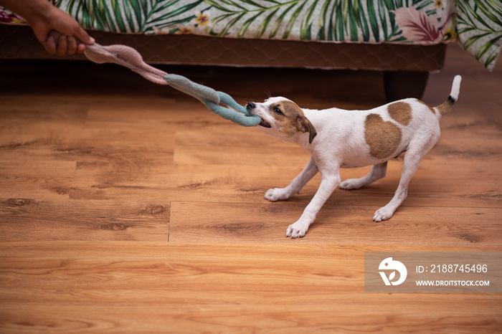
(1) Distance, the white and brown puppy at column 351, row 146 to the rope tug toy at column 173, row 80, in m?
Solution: About 0.34 meters.
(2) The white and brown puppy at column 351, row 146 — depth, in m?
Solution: The camera is 1.30 meters from the white and brown puppy at column 351, row 146.
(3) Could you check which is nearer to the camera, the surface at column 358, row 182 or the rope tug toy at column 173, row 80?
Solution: The rope tug toy at column 173, row 80 is closest.
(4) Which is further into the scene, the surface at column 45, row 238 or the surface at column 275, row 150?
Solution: The surface at column 275, row 150 is deeper.
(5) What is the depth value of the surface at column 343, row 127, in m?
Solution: I'd say 1.30 meters.
